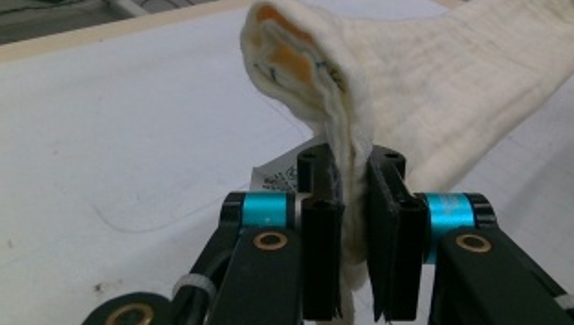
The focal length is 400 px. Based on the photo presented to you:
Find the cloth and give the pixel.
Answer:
(459, 78)

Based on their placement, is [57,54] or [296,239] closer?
[296,239]

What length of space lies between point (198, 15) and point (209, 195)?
262mm

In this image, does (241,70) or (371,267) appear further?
(241,70)

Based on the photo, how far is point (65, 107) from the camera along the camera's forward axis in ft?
0.992

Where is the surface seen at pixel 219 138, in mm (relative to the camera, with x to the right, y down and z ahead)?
(-48, -17, 288)

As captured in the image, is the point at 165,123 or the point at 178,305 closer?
the point at 178,305

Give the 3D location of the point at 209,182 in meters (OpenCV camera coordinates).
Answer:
(-0.048, 0.013, 0.256)

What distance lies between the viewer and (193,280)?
0.225 ft

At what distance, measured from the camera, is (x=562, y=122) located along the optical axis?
333 millimetres

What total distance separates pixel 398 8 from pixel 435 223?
0.477m

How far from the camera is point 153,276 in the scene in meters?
0.207

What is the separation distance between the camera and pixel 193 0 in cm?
207.2

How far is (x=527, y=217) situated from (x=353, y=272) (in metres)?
0.211

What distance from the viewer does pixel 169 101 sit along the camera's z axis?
316mm

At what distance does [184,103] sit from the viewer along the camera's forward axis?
316mm

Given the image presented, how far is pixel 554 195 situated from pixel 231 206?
26.9 centimetres

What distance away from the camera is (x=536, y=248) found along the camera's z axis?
0.759 ft
